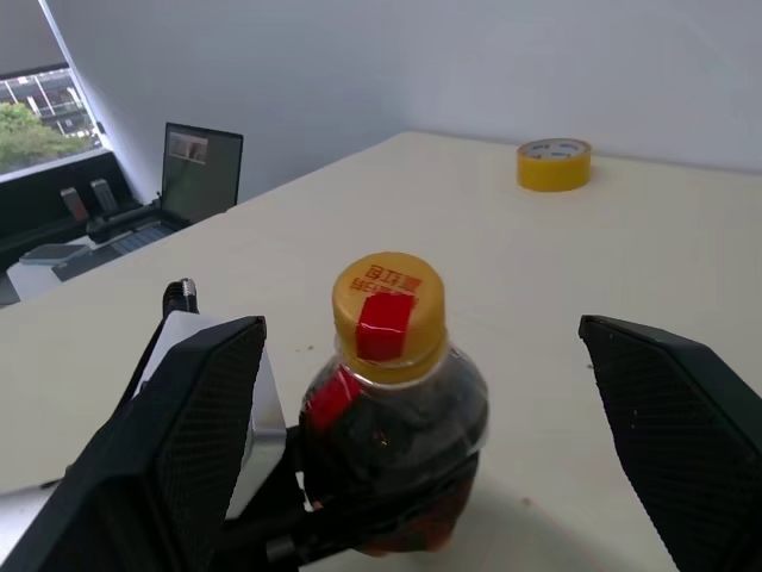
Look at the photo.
(1) Could you tell me how far apart the bottle at (395, 411) and the yellow cap at (389, 292) really are in inches? Reply in plain English.
Solution: About 1.6 inches.
(2) open gripper how much for the yellow cap at (389, 292) in inches? Reply in plain English.
Solution: About 1.0 inches, judging by the image.
(3) Can you tell how far the yellow cap at (389, 292) is from the camera in inches? Reply in plain English.
Solution: Somewhere near 4.4 inches.
